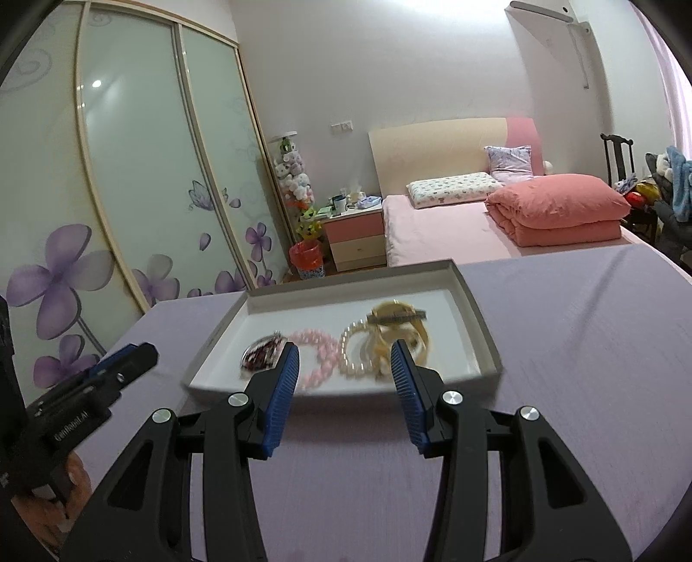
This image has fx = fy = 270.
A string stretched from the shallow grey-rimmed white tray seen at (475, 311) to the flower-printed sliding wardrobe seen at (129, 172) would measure 1.29 meters.
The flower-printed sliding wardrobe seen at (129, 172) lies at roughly 0.79 meters from the camera.
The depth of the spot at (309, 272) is 2.05 meters.
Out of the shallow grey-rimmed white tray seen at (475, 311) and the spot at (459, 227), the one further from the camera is the spot at (459, 227).
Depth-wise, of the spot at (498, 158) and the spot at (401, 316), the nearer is the spot at (401, 316).
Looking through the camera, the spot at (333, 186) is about 2.15 meters away.
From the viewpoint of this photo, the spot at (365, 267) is 2.09 meters away.
